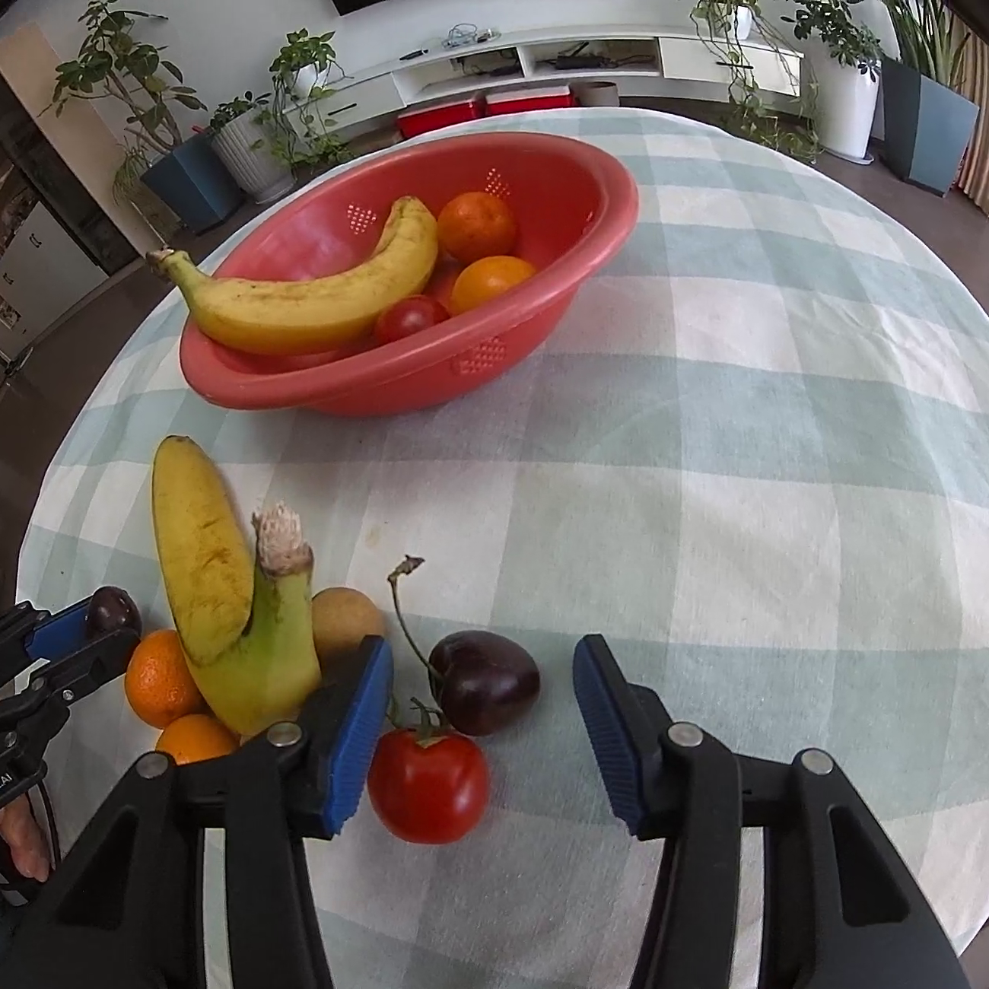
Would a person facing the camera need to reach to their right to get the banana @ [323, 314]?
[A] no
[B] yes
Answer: [B] yes
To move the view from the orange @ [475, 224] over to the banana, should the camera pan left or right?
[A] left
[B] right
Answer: [A] left
